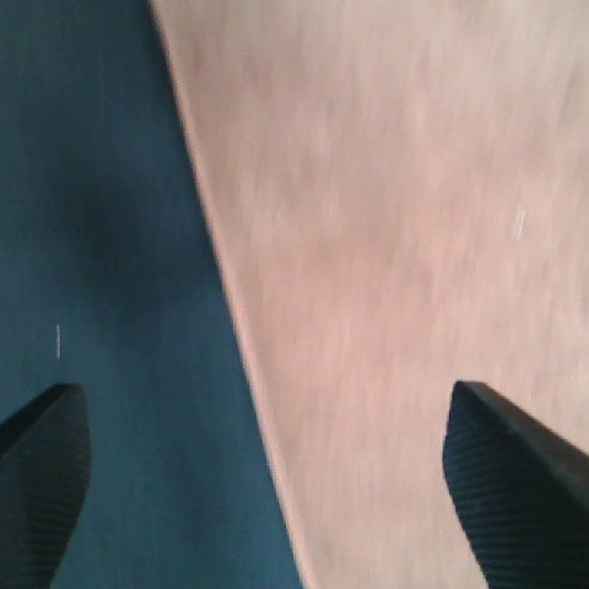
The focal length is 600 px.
Would the hand remain short of the brown terry towel located at <430, 174> following a 20 centimeters forward move along its axis?
=> no
Is the gripper currently to the right of the brown terry towel located at <430, 174>, so that it must move left?
=> no
in my own camera frame should I move up or down so I'm pointing straight at the brown terry towel located at <430, 174>
Reply in plain English.
=> It's up.
